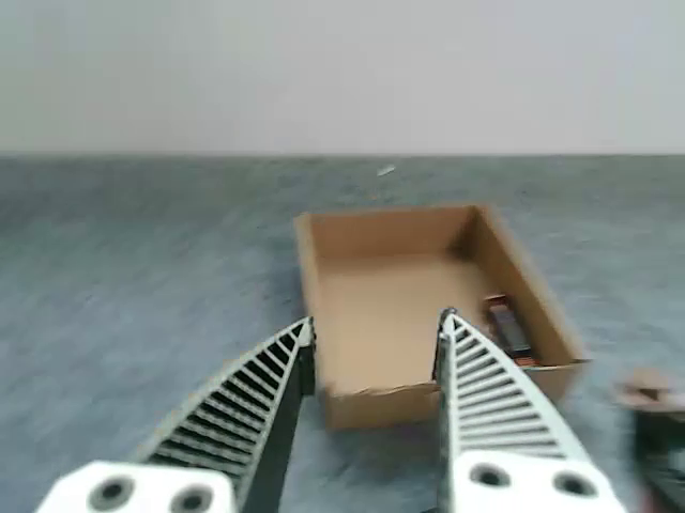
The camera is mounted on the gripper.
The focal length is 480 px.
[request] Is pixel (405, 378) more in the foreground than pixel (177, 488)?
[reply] nope
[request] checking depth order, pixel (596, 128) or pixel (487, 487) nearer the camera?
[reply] pixel (487, 487)
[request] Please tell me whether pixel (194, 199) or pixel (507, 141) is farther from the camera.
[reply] pixel (507, 141)
